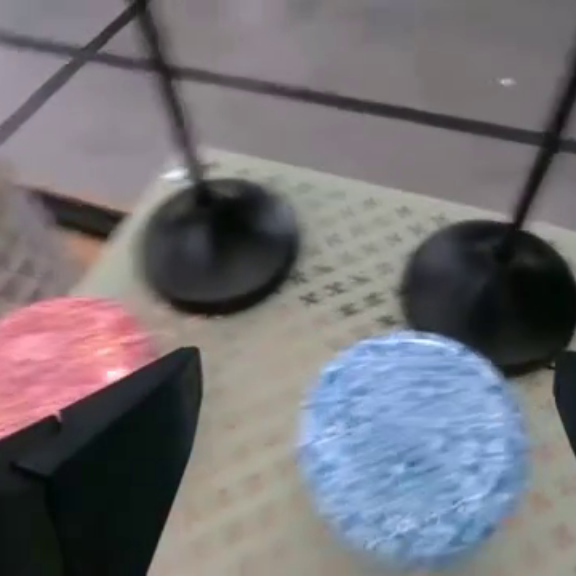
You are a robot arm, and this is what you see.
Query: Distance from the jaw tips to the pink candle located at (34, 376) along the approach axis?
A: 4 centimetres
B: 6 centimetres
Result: A
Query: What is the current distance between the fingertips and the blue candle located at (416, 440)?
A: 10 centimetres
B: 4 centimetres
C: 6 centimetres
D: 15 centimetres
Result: B
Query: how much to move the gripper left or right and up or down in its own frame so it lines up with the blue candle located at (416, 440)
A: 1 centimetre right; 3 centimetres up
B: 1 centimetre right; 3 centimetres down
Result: B
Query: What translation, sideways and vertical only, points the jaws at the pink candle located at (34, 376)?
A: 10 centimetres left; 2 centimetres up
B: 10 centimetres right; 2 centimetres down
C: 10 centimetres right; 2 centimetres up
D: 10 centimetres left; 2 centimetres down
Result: D
